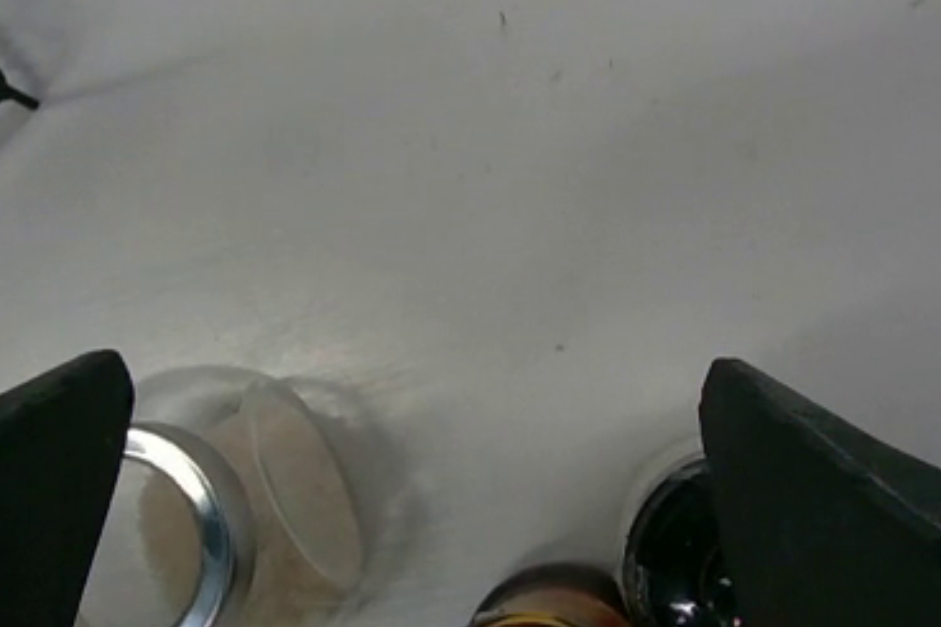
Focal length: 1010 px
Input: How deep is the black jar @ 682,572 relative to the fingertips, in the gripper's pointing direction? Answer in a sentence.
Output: Projected onto the approach axis, the distance from the fingertips to the black jar @ 682,572 comes to 0.9 centimetres.
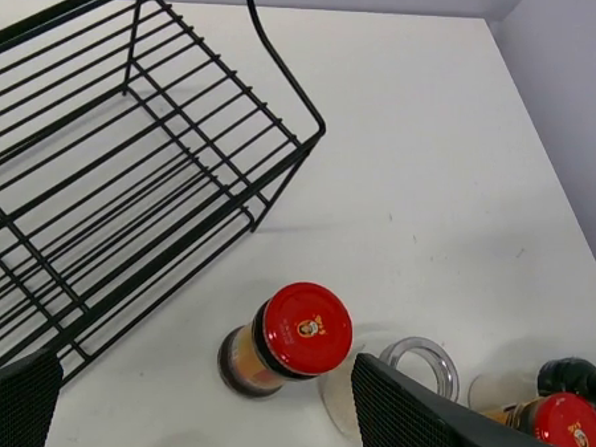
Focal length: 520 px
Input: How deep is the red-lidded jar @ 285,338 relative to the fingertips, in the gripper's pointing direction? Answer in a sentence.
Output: Projected onto the approach axis, the distance from the fingertips to the red-lidded jar @ 285,338 comes to 12.1 centimetres.
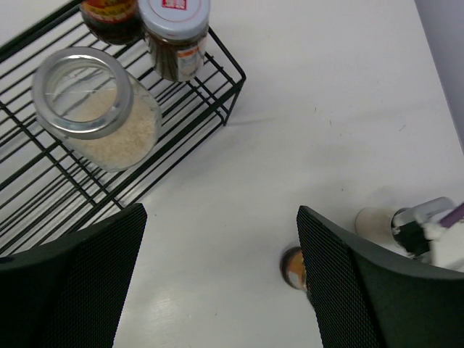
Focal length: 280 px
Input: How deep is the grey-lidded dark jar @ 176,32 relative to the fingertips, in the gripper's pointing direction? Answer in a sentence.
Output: Projected onto the approach axis, the distance from the fingertips to the grey-lidded dark jar @ 176,32 comes to 16.5 centimetres.
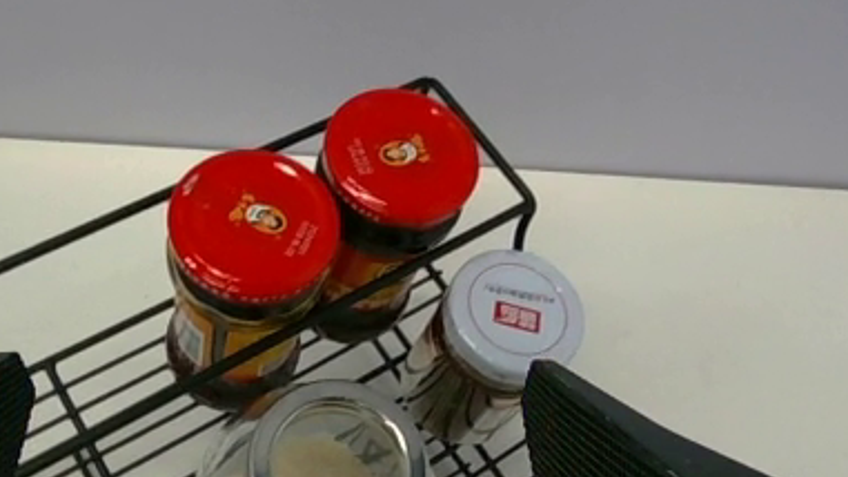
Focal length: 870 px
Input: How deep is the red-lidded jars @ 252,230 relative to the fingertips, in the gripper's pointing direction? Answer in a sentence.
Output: Projected onto the approach axis, the distance from the fingertips to the red-lidded jars @ 252,230 comes to 13.6 centimetres.
